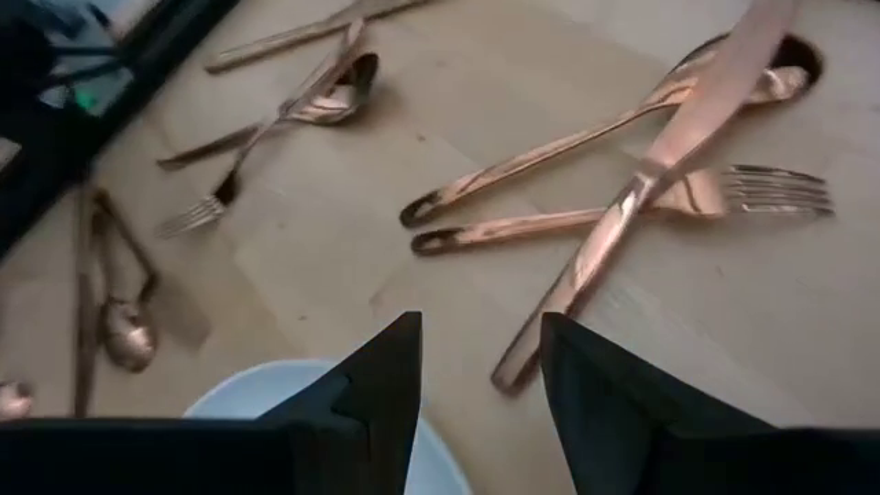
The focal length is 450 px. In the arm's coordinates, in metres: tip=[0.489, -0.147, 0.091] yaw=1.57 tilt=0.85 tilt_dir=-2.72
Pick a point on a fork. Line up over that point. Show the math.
Fork: pixel (750, 190)
Going straight down, the gripper lands at: (559, 371)
Gap right in the picture ≈ 0.083 m
Gap up in the picture ≈ 0.064 m
Picture right, in the arm's axes = (cos(yaw), sin(yaw)) = (cos(1.57), sin(1.57)) = (0.001, 1.000)
Picture up, in the arm's axes = (-sin(yaw), cos(yaw)) = (-1.000, 0.001)
Move = gap right × picture right + gap up × picture up = 0.083 × (0.001, 1.000) + 0.064 × (-1.000, 0.001) = (-0.064, 0.083) m
New position = tip + move = (0.489, -0.147) + (-0.064, 0.083) = (0.425, -0.064) m
Length of the move = √((-0.064)² + 0.083²) = 0.105 m
Lined up to begin with (within 0.02 m)? 0.105 ≥ 0.02, so no
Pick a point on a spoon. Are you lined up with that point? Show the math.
Spoon: pixel (334, 107)
Going straight down, the gripper lands at: (559, 371)
Gap right in the picture ≈ -0.121 m
Gap up in the picture ≈ 0.168 m
Picture right, in the arm's axes = (cos(yaw), sin(yaw)) = (cos(1.57), sin(1.57)) = (0.001, 1.000)
Picture up, in the arm's axes = (-sin(yaw), cos(yaw)) = (-1.000, 0.001)
Move = gap right × picture right + gap up × picture up = -0.121 × (0.001, 1.000) + 0.168 × (-1.000, 0.001) = (-0.168, -0.121) m
New position = tip + move = (0.489, -0.147) + (-0.168, -0.121) = (0.321, -0.268) m
Length of the move = √((-0.168)² + (-0.121)²) = 0.207 m
Lined up (within 0.02 m)? 0.207 ≥ 0.02, so no
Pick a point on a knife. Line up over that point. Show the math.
Knife: pixel (729, 77)
Going straight down, the gripper lands at: (559, 371)
Gap right in the picture ≈ 0.088 m
Gap up in the picture ≈ 0.120 m
Picture right, in the arm's axes = (cos(yaw), sin(yaw)) = (cos(1.57), sin(1.57)) = (0.001, 1.000)
Picture up, in the arm's axes = (-sin(yaw), cos(yaw)) = (-1.000, 0.001)
Move = gap right × picture right + gap up × picture up = 0.088 × (0.001, 1.000) + 0.120 × (-1.000, 0.001) = (-0.120, 0.088) m
New position = tip + move = (0.489, -0.147) + (-0.120, 0.088) = (0.369, -0.059) m
Length of the move = √((-0.120)² + 0.088²) = 0.149 m
Lined up to begin with (within 0.02 m)? 0.149 ≥ 0.02, so no
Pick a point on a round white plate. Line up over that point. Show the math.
Round white plate: pixel (255, 391)
Going straight down, the gripper lands at: (559, 371)
Gap right in the picture ≈ -0.143 m
Gap up in the picture ≈ -0.005 m
Picture right, in the arm's axes = (cos(yaw), sin(yaw)) = (cos(1.57), sin(1.57)) = (0.001, 1.000)
Picture up, in the arm's axes = (-sin(yaw), cos(yaw)) = (-1.000, 0.001)
Move = gap right × picture right + gap up × picture up = -0.143 × (0.001, 1.000) + (-0.005) × (-1.000, 0.001) = (0.005, -0.143) m
New position = tip + move = (0.489, -0.147) + (0.005, -0.143) = (0.494, -0.290) m
Length of the move = √(0.005² + (-0.143)²) = 0.143 m
Lined up to begin with (within 0.02 m)? 0.143 ≥ 0.02, so no
